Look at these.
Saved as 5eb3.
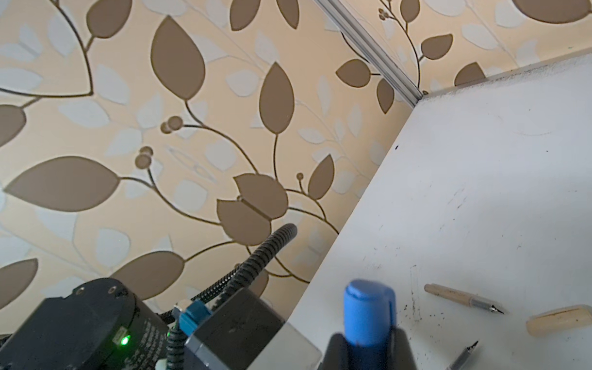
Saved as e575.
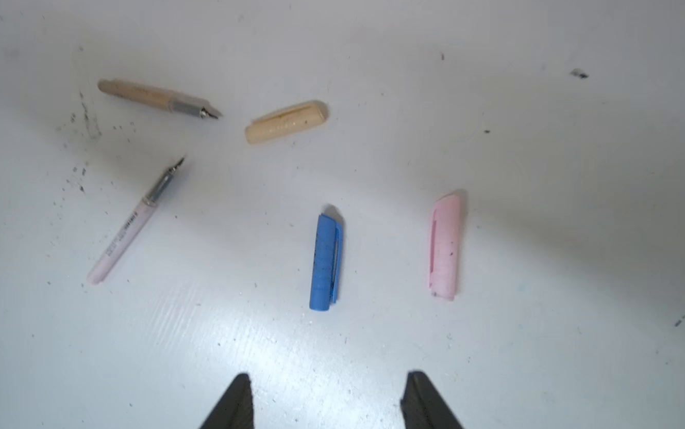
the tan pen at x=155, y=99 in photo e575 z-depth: 11 inches.
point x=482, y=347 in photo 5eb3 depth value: 13 inches.
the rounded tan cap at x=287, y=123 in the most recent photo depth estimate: 9 inches.
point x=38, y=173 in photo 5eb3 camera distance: 27 inches.
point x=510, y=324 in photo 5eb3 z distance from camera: 12 inches.
